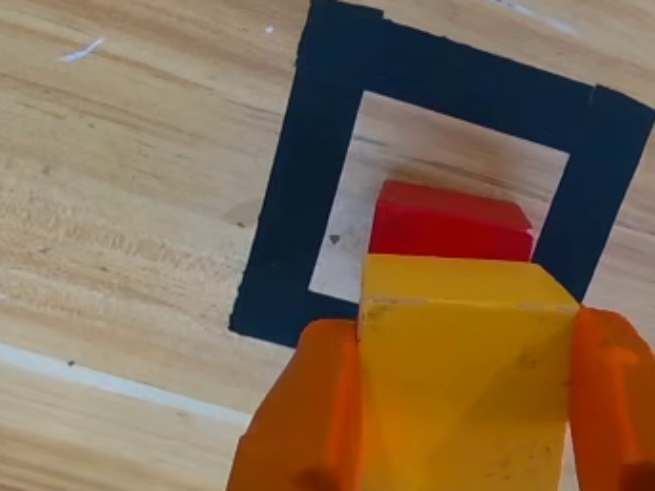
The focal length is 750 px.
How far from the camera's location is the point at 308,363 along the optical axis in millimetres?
128

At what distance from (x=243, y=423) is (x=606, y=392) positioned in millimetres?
157

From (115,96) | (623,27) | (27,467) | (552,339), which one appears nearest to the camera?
(552,339)

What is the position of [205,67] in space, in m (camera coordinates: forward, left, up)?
(0.222, 0.034, 0.050)

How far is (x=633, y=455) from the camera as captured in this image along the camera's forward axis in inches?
3.81

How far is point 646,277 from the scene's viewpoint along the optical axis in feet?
0.717

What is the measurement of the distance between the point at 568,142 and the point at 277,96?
85 mm

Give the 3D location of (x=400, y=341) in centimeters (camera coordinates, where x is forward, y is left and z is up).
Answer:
(13.6, -1.3, -1.7)

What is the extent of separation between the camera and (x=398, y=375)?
0.138 metres

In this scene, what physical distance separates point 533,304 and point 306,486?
57 mm

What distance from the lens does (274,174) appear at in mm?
227

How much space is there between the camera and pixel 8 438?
0.259 metres

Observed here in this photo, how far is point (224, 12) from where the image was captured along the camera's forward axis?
218 millimetres

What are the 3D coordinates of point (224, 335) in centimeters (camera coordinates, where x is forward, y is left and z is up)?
(24.1, 3.2, -2.8)

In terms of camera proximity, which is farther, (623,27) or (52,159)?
(52,159)

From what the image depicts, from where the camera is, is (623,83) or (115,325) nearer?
(623,83)

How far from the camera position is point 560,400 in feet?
0.449

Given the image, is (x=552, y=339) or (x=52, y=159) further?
(x=52, y=159)

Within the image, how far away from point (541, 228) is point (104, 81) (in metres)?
0.133

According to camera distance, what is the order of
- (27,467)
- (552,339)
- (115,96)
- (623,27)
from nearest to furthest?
(552,339) → (623,27) → (115,96) → (27,467)

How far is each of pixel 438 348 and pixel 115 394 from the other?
0.485 ft

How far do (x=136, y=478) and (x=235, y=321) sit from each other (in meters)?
0.067

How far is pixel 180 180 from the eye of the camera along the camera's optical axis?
23.1 centimetres
